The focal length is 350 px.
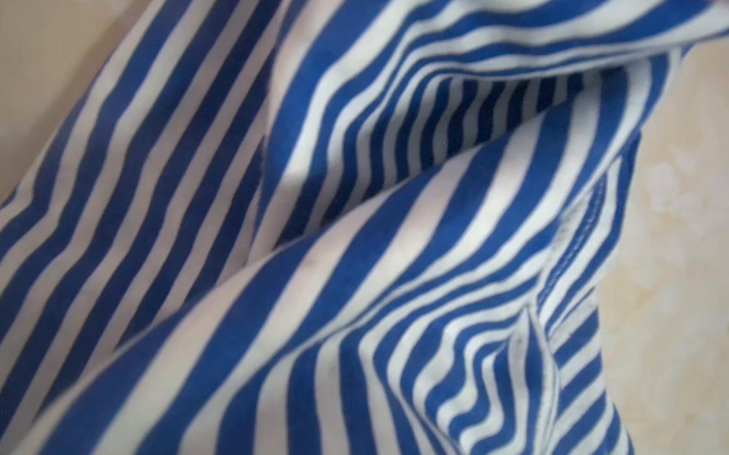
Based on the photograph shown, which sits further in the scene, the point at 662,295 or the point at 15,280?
the point at 662,295

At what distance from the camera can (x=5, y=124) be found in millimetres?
81

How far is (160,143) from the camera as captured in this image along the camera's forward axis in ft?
0.29

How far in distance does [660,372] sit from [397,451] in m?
0.15

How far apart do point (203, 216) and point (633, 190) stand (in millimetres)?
154

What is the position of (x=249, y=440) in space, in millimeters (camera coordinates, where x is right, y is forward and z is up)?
(-21, 62, -35)

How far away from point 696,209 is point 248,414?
7.11 inches

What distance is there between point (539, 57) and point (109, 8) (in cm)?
10.5

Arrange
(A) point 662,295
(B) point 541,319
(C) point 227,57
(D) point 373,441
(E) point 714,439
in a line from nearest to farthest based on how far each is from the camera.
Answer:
(D) point 373,441, (C) point 227,57, (B) point 541,319, (A) point 662,295, (E) point 714,439

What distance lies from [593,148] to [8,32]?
0.457ft

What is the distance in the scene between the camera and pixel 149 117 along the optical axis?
3.43 inches

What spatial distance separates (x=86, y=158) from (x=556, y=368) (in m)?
0.15

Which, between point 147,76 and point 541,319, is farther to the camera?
point 541,319

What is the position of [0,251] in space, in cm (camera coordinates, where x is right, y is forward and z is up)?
(-9.6, 8.1, -0.6)

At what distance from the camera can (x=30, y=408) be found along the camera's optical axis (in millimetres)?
84

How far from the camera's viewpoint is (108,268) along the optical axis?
0.289 feet

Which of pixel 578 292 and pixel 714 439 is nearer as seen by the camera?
pixel 578 292

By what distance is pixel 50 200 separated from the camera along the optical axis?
83 mm

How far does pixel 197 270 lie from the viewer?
94 millimetres

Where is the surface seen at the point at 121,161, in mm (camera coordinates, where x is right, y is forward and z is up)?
(-65, 86, 17)

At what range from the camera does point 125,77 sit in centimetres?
8.4

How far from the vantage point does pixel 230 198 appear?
0.10 metres

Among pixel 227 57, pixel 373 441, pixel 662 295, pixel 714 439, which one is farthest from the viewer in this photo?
pixel 714 439
